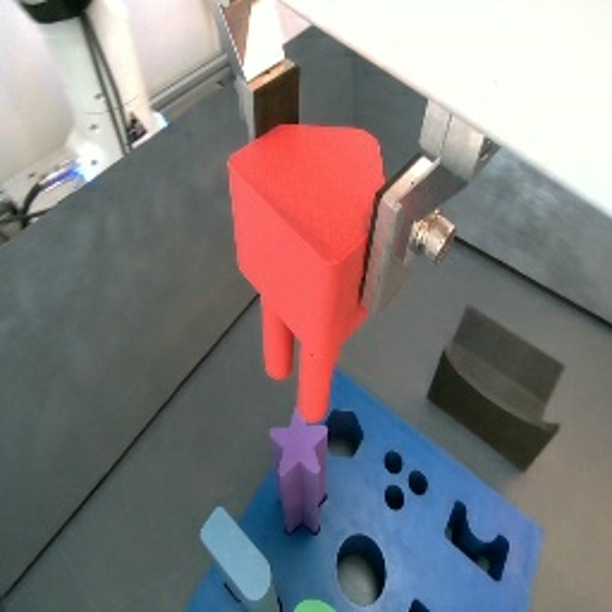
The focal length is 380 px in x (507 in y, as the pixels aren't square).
**Question:** At what distance from the camera does the point at (x=161, y=491) appear? Round it.
**Answer:** About 41 cm

**Question:** I need to know which is nearer the camera, the point at (x=314, y=340) or the point at (x=20, y=560).
**Answer:** The point at (x=314, y=340)

**Question:** So how far is the point at (x=448, y=405) from the point at (x=484, y=230)? Round it.
**Answer:** About 25 cm

**Question:** How much distance separates the camera from the point at (x=448, y=405)? Round it.
**Answer:** About 44 cm

**Question:** Determine whether the point at (x=548, y=584) is positioned at a distance of less than 15 cm from the camera. Return a boolean.
**Answer:** False

**Question:** How far into the scene is the point at (x=247, y=467), counting from the camera? Round it.
**Answer:** About 42 cm

**Question:** For this image, determine the depth of the point at (x=484, y=230). Round it.
**Answer:** About 57 cm

